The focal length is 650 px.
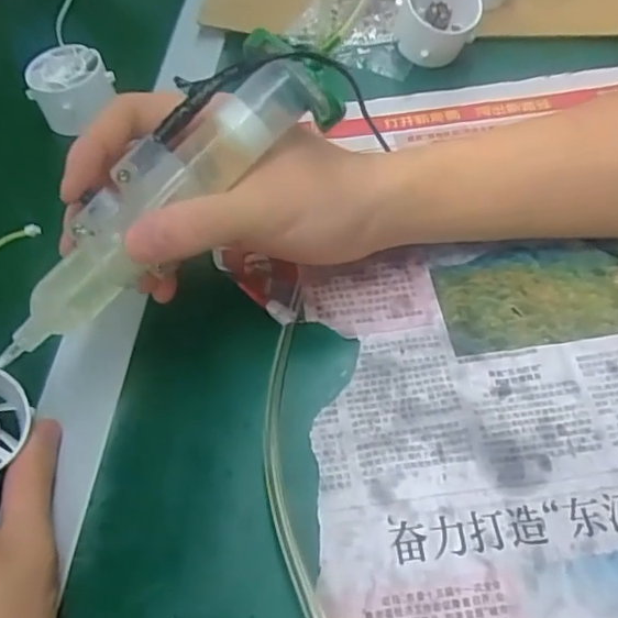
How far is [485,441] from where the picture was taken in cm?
28.9

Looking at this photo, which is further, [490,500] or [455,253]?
[455,253]

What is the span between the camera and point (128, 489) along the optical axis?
0.938ft

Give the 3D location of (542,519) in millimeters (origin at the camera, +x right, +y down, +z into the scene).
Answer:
(97, 88, 270)

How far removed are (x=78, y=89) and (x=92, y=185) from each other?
187mm

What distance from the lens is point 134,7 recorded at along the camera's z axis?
582 mm

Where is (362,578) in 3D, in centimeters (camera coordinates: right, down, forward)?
(2.1, 10.8, 25.9)

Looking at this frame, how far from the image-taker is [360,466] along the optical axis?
285 millimetres

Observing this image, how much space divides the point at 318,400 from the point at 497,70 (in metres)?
0.272

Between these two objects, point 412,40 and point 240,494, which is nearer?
point 240,494

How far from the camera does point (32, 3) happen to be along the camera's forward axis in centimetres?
164.5

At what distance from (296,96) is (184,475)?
6.70 inches

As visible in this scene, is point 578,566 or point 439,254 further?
point 439,254

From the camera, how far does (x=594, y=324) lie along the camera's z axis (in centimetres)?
32.2

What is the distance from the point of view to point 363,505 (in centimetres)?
27.4

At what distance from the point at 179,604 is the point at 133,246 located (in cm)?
14.4

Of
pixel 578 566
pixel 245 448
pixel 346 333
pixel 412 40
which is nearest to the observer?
pixel 578 566

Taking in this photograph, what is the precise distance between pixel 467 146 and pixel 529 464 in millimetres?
150

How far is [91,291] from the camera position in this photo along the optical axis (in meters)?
0.269

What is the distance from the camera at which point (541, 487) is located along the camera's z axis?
278 mm

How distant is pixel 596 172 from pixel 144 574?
0.891ft

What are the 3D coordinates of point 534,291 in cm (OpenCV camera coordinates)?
(11.6, -0.9, 33.5)

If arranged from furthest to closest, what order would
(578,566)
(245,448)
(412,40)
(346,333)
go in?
1. (412,40)
2. (346,333)
3. (245,448)
4. (578,566)
